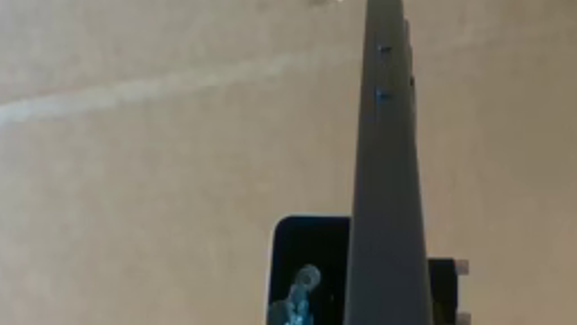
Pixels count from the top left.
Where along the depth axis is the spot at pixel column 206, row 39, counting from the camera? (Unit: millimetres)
442 mm
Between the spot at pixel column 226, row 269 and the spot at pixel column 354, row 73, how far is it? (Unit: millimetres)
191 mm
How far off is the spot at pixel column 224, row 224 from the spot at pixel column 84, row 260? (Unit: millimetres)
100 mm
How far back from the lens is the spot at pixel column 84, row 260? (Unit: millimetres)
543 mm
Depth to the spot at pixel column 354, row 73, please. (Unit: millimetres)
469 mm
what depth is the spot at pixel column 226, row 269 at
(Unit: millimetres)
567 mm
